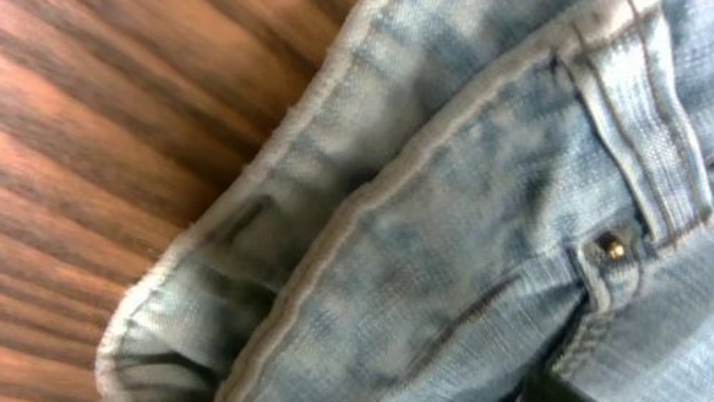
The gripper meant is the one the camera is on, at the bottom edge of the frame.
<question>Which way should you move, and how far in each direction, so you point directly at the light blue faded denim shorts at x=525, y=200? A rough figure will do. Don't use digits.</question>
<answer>Right: twenty-nine millimetres, up: forty millimetres.</answer>
